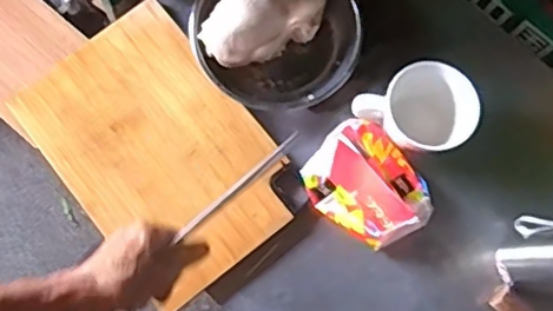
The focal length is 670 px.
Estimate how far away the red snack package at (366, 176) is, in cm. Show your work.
Endpoints: (333, 129), (419, 229)
True size ≈ 15.2 cm
Size in the image = √((419 − 333)² + (229 − 129)²) = 132 px
Depth = focal length × true size ÷ size in the image = 670 × 15.2 ÷ 132 = 77.2 cm
